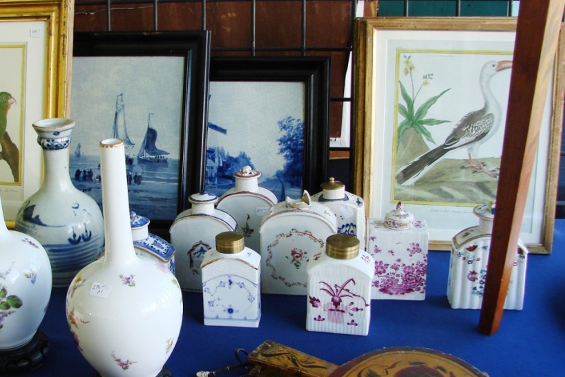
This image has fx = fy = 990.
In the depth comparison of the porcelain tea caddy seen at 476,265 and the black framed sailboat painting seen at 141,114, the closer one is the porcelain tea caddy.
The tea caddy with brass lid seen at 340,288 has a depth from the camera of 1.3 metres.
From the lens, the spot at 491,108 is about 1.5 metres away.
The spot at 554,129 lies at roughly 1.5 metres from the camera.
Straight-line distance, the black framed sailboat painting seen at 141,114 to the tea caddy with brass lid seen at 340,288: 0.5 metres.
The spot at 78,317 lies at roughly 1.1 metres from the camera.
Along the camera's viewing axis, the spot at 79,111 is 1.6 metres out.
